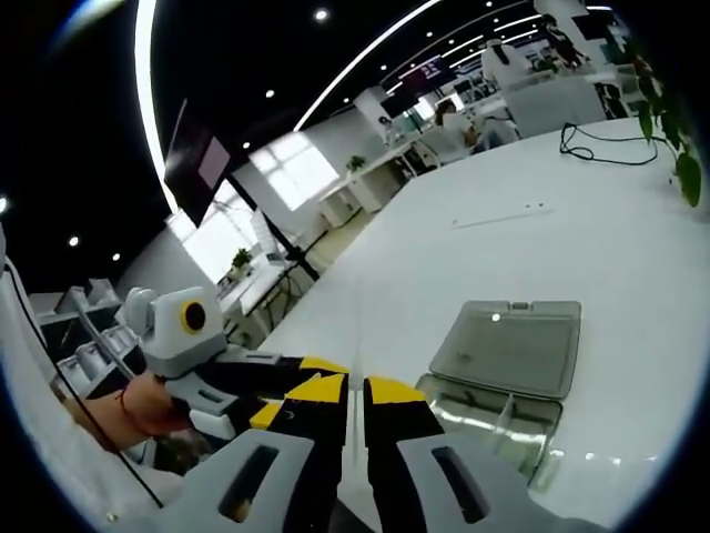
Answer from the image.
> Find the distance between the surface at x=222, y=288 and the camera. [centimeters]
330.9 cm.
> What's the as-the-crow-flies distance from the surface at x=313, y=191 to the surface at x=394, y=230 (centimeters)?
483.9 cm.
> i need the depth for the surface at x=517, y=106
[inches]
24.6 in.
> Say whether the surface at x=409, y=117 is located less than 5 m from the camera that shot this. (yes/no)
Yes.
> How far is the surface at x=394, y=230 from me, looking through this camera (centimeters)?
77.8 cm.
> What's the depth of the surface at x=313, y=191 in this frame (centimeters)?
516.5 cm.
